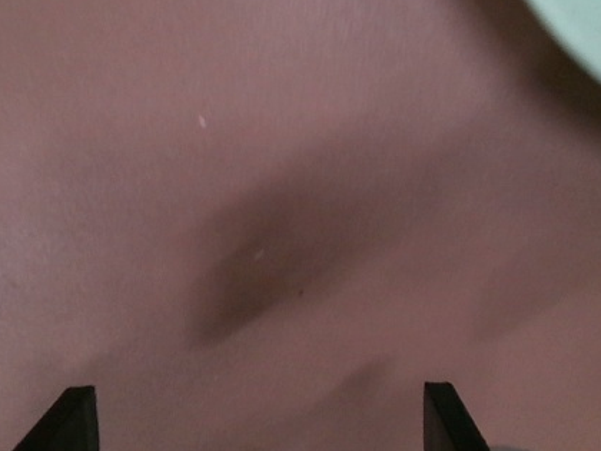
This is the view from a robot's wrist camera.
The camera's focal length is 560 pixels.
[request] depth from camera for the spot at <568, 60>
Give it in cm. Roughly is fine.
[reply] 16 centimetres.
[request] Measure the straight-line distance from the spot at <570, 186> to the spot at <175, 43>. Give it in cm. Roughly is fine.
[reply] 13 centimetres.
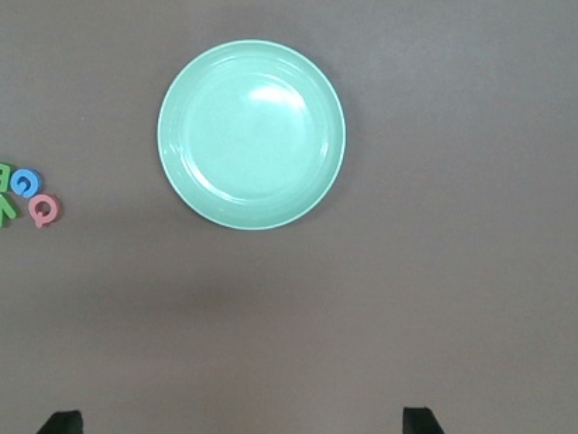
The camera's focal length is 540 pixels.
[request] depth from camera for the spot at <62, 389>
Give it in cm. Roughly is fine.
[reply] 65 centimetres.
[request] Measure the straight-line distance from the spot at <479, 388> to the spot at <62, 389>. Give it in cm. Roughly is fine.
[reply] 50 centimetres.
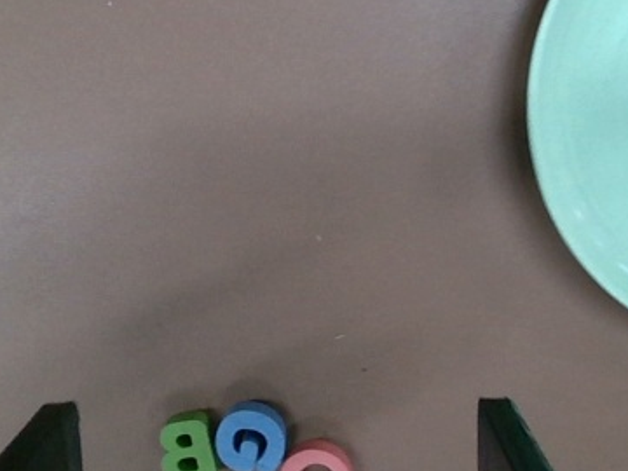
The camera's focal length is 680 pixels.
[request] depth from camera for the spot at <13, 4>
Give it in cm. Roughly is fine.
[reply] 28 centimetres.
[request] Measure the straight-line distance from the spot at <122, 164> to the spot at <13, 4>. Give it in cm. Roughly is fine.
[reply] 8 centimetres.
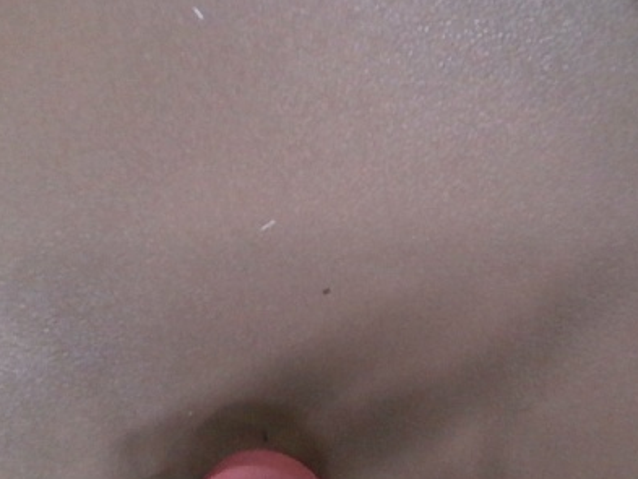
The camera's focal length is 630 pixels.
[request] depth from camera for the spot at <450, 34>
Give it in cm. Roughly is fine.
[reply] 13 centimetres.
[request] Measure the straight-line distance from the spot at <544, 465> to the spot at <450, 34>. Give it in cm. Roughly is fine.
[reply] 10 centimetres.
